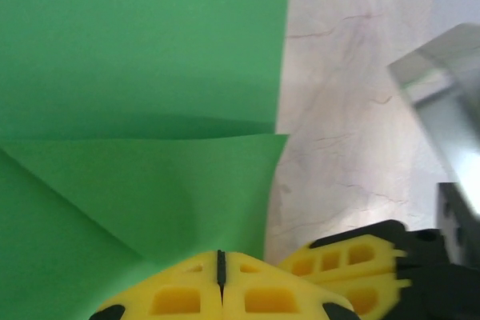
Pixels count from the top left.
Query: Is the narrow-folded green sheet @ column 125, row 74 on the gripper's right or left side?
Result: Left.
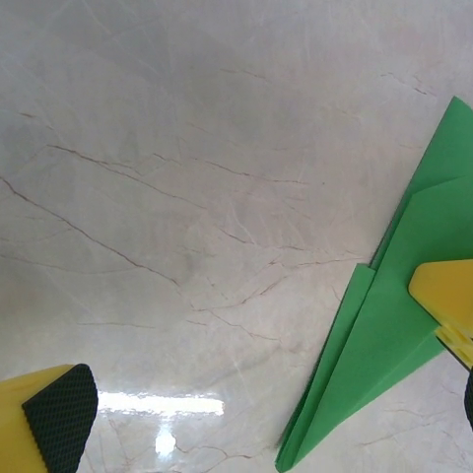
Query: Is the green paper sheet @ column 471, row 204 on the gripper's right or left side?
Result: Right.
